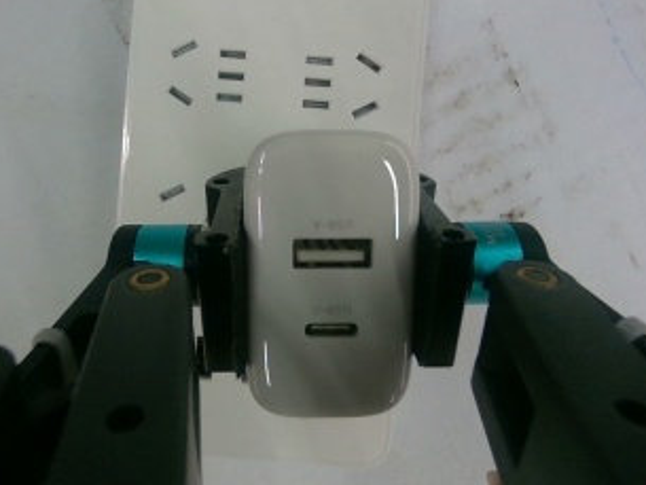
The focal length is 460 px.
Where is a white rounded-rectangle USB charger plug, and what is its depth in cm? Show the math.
Location: (331, 272)
Edges: (330, 132), (330, 416)
Size in pixels = 416 - 132 = 284 px
Actual size: about 6.0 cm
Distance = focal length * actual size / size in pixels = 460 * 6.0 / 284 = 9.7 cm
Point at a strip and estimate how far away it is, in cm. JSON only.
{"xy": [276, 81], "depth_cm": 13.3}
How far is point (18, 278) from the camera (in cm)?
16.5
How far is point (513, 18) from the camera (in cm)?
16.0
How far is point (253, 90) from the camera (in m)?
0.133
